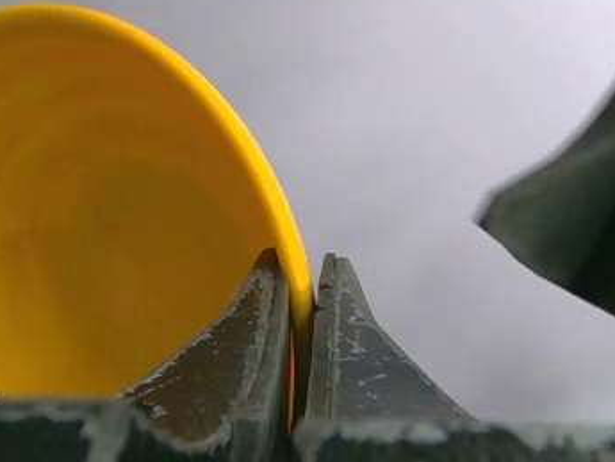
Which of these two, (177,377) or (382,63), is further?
(382,63)

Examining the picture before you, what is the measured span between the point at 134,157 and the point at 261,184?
0.059m

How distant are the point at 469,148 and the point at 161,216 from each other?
557 mm

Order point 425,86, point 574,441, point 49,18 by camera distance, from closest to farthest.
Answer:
point 574,441, point 49,18, point 425,86

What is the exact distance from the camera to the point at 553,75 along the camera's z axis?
2.226ft

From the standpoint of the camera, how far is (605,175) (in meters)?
0.275

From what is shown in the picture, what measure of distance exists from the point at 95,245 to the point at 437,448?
167 millimetres

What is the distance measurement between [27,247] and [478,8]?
1.870 ft

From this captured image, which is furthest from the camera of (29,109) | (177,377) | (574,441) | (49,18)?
(29,109)

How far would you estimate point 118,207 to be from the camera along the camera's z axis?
0.609ft

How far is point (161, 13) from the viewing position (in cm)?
71.2

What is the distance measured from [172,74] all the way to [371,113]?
1.904 feet

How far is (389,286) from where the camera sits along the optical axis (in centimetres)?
73.3

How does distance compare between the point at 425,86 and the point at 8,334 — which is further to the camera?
the point at 425,86

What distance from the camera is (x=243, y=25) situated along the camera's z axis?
704 mm

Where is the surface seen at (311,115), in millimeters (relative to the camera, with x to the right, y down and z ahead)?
(4, -108, 711)

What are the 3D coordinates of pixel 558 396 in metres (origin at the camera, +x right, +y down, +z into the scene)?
(0.241, 0.158, 0.735)

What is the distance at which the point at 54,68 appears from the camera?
0.163 meters

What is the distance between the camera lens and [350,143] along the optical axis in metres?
0.712

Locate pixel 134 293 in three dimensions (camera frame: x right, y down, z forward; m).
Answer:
(-0.041, 0.015, 0.189)

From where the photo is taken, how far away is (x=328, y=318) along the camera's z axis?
10.7 cm

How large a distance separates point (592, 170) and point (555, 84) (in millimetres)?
442
